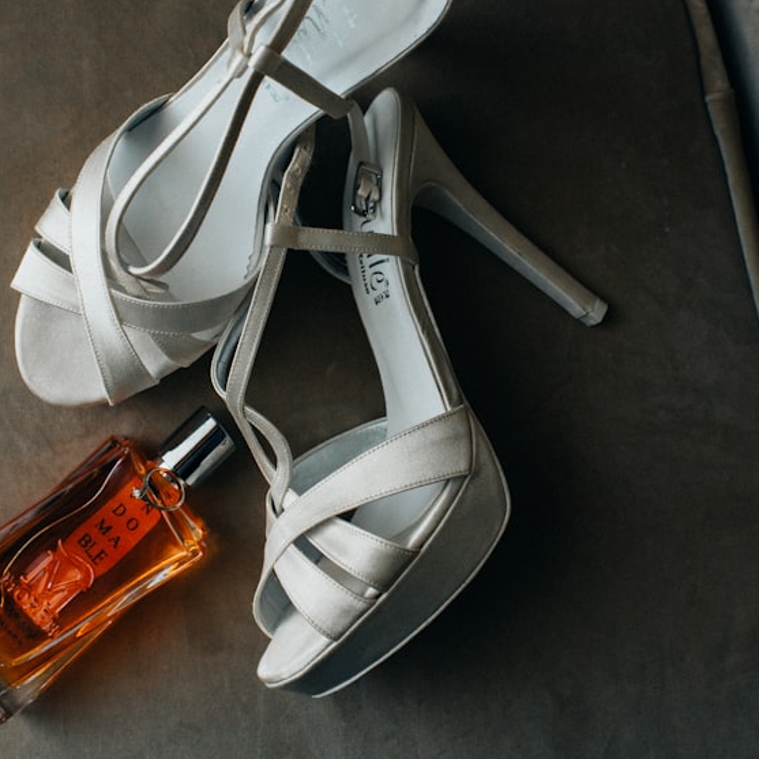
what is distance of the white high heel sandal at [401, 462] to the camera
Use inches. Use a full sentence. The camera is separated from the white high heel sandal at [401, 462] by 16.2 in.
Find the distance between the white high heel sandal at [401, 462] and the toe strap at [339, 544]. Use inches. Use a full sentence. The Euclidean distance from the white high heel sandal at [401, 462] to the toe strap at [339, 544] measures 1.5 in.
distance camera the perfume bottle at [68, 567]
Use inches. Use a full sentence. The range from the camera to the perfume bottle at [68, 567] is 17.8 in.
What's the depth to the toe strap at [339, 544], in inches? Use a full sentence. Along the camera's viewing axis, the toe strap at [339, 544] is 16.5 in out.
